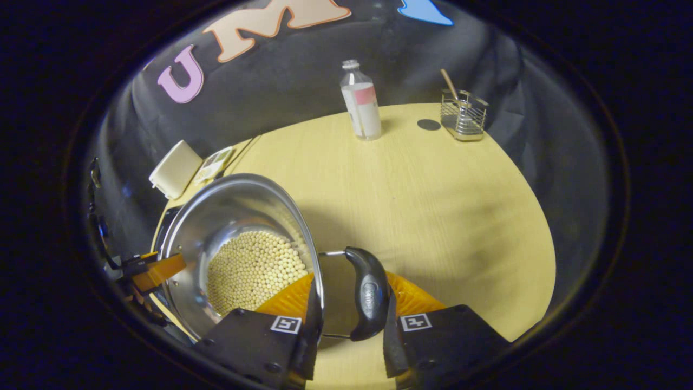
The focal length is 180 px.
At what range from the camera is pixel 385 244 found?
0.209 metres

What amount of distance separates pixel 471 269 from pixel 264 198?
0.265 m

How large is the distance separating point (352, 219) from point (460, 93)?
0.382 m

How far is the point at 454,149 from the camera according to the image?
0.273m

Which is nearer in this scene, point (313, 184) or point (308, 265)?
point (308, 265)

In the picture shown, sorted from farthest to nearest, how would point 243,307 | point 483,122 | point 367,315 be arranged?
1. point 483,122
2. point 243,307
3. point 367,315

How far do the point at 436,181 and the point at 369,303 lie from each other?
0.224 meters

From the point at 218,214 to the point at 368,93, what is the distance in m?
0.335

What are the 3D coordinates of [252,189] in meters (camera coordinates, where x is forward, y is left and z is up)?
(0.175, 0.107, 0.012)

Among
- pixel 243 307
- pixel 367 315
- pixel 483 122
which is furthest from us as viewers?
pixel 483 122

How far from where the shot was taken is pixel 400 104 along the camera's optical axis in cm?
41.9

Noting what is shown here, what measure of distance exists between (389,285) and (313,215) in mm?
182

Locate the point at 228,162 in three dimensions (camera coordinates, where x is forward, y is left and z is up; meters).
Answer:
(0.463, 0.391, 0.138)

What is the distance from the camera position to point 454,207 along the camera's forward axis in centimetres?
21.1

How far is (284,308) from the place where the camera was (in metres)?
0.076

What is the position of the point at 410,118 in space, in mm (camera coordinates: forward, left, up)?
(362, -153, 222)

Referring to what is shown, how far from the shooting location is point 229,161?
46.3cm

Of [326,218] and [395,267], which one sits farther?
[326,218]

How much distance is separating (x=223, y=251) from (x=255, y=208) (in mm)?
118

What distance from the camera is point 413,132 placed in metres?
0.326

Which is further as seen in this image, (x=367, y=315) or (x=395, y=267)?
(x=395, y=267)

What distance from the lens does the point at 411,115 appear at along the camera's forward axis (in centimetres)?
37.3

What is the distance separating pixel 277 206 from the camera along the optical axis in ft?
0.569
